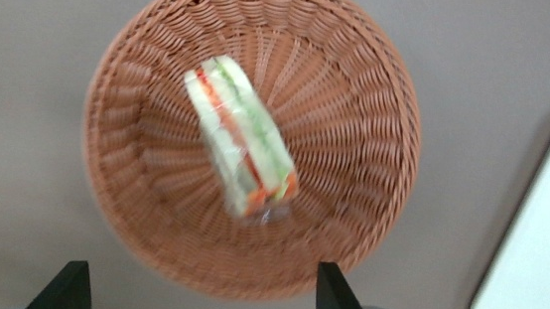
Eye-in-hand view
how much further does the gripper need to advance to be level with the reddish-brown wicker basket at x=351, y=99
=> ~0.211 m.
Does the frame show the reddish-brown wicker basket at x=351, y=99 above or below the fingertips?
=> Above.
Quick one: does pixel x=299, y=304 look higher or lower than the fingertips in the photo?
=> Lower.
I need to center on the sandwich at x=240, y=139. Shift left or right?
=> Right.
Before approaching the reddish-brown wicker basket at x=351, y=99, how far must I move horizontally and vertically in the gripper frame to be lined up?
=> 0.124 m right and 0.060 m up.
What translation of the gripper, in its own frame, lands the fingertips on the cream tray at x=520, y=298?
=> 0.311 m right, 0.146 m down and 0.212 m forward.
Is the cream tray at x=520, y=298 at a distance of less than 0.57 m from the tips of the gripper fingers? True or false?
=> True.
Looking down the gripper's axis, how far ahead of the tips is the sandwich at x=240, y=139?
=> ~0.126 m.
